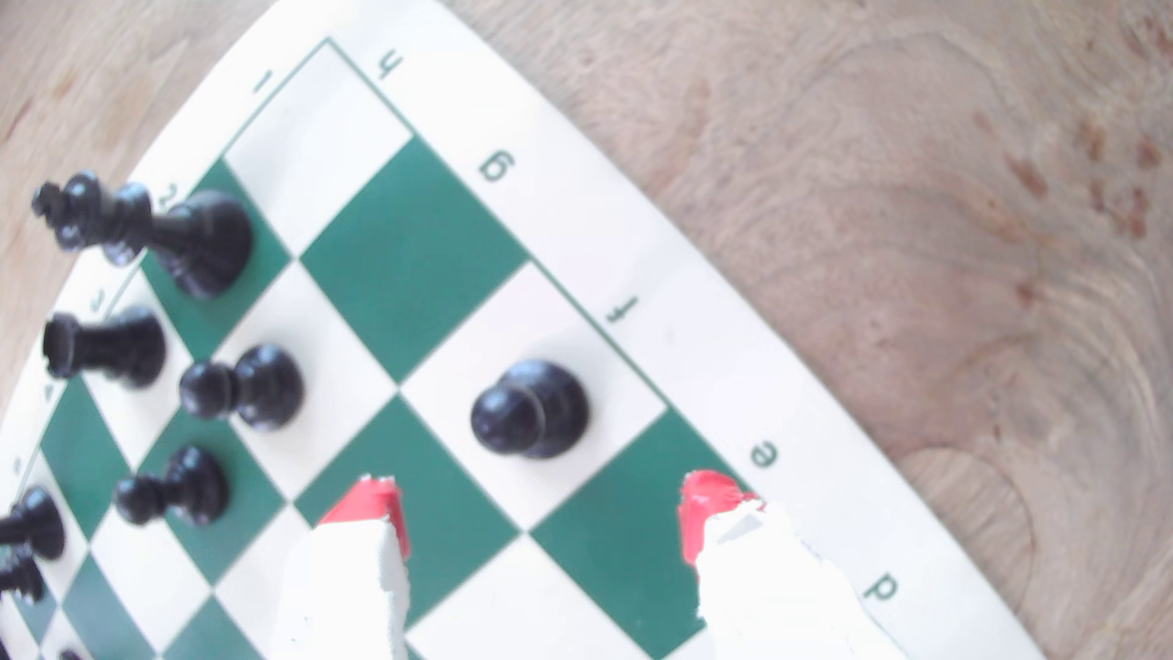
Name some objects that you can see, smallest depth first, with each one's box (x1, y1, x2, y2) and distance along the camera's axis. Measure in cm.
- black chess pawn: [471, 360, 589, 458]; 11.9 cm
- black chess pawn: [180, 343, 304, 431]; 13.7 cm
- black chess pawn: [32, 171, 253, 299]; 13.8 cm
- black chess pawn: [113, 446, 228, 526]; 13.9 cm
- black chess pawn: [42, 306, 166, 389]; 14.0 cm
- green and white chessboard: [0, 0, 1042, 660]; 14.3 cm

